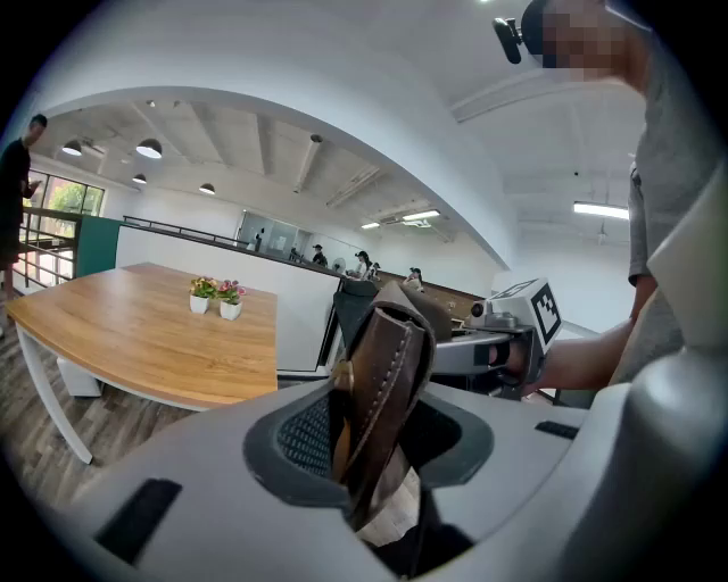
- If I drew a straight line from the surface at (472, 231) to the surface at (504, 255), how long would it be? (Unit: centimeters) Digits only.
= 117.1
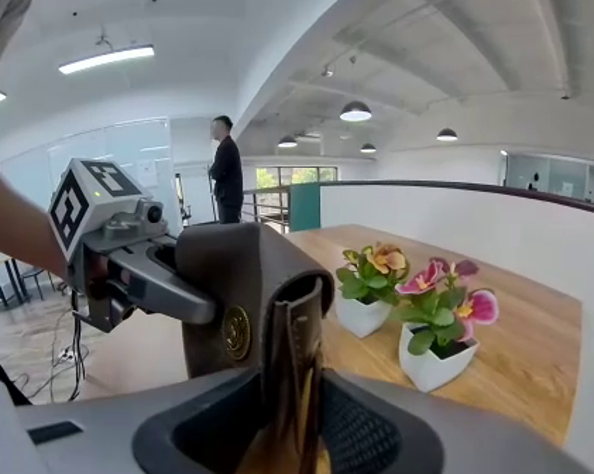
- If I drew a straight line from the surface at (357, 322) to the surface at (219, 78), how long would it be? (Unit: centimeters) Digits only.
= 424.9
